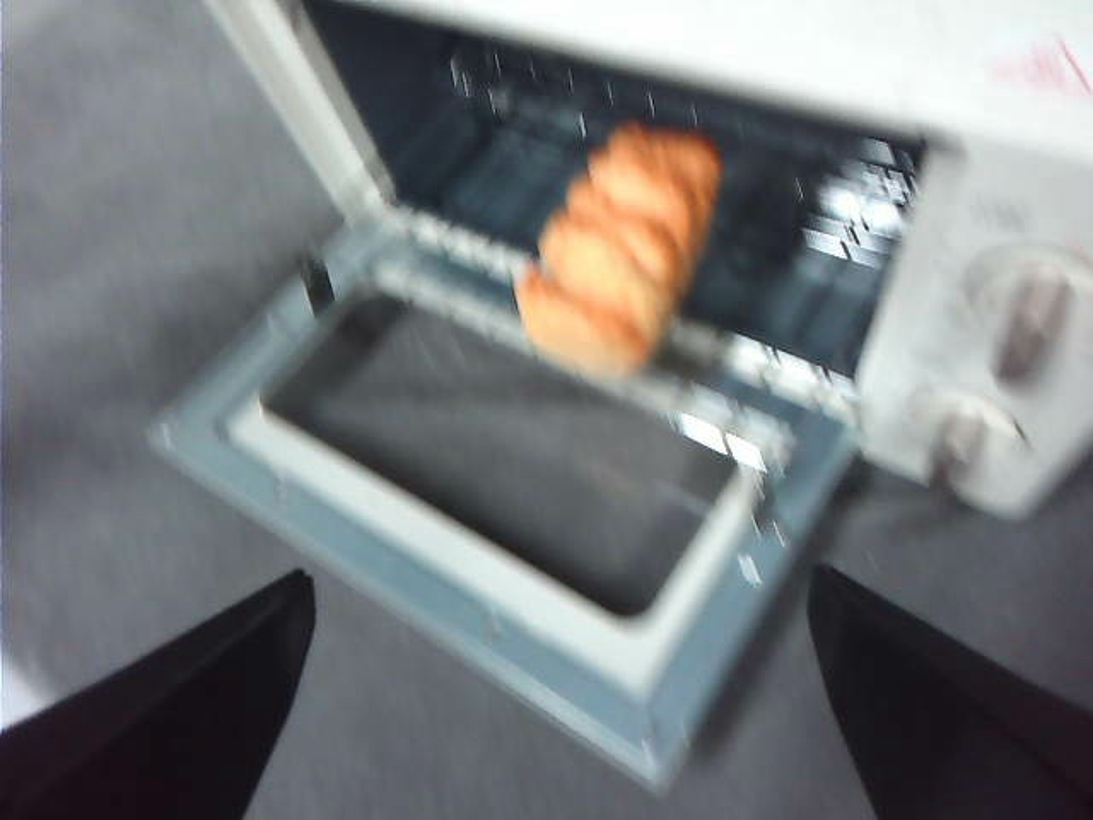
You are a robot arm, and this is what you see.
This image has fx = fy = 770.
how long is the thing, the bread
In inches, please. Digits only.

4.1

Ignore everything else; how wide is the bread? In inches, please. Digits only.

2.3

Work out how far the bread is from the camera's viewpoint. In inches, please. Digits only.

11.2

